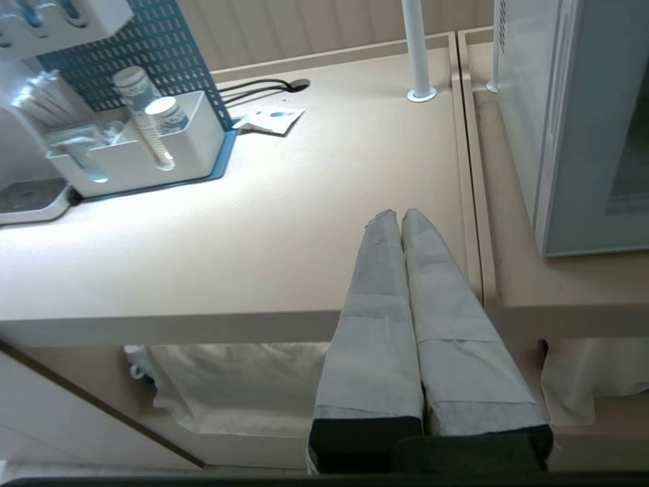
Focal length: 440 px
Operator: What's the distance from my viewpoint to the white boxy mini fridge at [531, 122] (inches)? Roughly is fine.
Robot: approximately 20 inches
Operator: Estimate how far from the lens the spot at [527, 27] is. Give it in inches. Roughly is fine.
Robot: approximately 18 inches
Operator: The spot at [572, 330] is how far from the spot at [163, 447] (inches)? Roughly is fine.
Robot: approximately 45 inches
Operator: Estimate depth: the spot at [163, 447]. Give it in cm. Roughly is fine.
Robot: approximately 126 centimeters
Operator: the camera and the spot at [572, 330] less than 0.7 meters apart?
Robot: yes
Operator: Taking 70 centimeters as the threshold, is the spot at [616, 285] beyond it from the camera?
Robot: no
